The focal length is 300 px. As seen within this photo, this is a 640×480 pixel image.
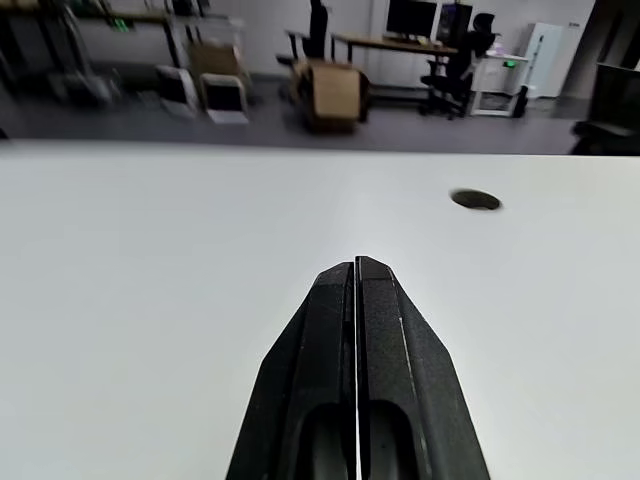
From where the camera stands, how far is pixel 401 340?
6.3 cm

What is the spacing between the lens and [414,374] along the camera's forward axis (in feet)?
0.19

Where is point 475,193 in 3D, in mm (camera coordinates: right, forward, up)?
(188, 389, 83)

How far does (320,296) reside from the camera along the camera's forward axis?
76 mm

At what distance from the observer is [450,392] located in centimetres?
5.6

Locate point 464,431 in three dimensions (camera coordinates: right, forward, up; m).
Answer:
(0.023, 0.052, -0.030)

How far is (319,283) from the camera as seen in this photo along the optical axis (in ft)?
0.27

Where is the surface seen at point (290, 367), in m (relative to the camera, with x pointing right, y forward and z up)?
(-0.008, 0.061, -0.022)

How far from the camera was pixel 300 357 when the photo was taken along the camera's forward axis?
62 millimetres

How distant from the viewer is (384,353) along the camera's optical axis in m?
0.06

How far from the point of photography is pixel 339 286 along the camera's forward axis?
79 mm

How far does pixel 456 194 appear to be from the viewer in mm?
382
